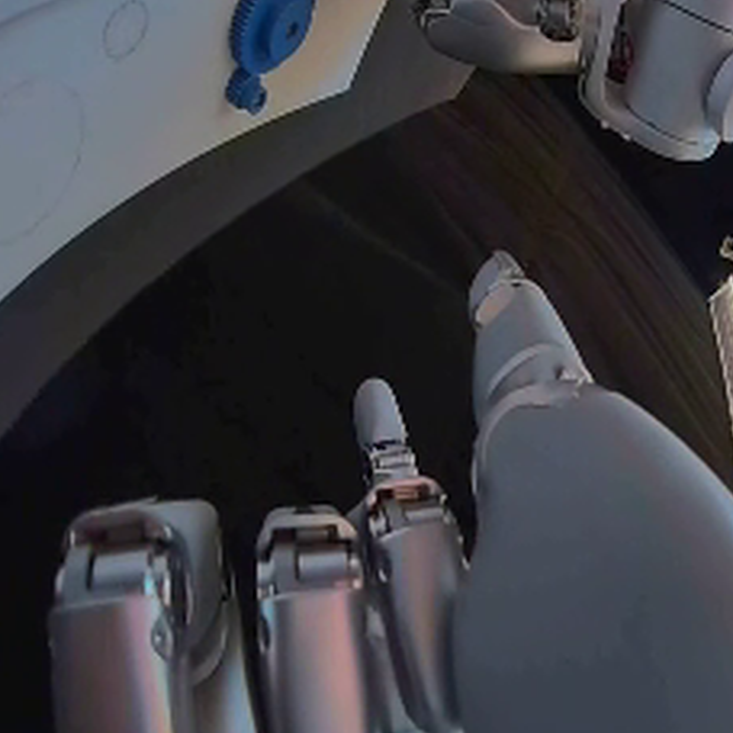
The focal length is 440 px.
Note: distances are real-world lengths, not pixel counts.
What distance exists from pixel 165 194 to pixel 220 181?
0.059m

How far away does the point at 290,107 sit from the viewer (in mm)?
335

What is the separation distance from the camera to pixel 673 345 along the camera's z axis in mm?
1504

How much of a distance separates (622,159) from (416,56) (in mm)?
2524

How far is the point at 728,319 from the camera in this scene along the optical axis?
194.3 cm

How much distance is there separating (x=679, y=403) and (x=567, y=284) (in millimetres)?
581

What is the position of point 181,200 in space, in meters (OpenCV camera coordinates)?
(-0.133, -0.095, 0.299)

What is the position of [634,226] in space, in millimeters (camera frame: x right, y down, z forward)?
(1405, -675, 2025)

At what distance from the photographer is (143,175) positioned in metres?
0.241

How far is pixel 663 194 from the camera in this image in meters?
2.266

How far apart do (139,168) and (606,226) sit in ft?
6.401

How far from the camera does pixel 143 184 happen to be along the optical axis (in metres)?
0.246

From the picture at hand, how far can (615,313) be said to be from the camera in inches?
52.30

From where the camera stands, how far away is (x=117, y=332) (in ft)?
0.996

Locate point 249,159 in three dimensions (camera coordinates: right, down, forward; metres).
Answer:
(-0.099, -0.134, 0.347)

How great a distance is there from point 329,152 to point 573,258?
3.828 ft

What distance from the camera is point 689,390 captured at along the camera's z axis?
1.386 meters
